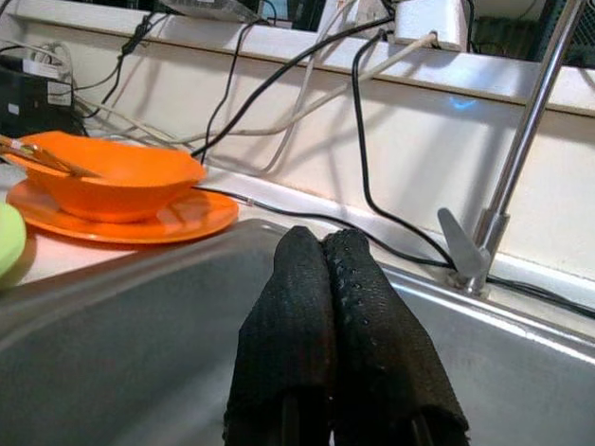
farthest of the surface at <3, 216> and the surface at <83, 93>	surface at <83, 93>
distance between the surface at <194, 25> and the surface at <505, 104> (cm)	42.3
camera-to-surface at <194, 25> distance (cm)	53.6
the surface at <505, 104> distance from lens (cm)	40.7
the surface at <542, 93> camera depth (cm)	33.9
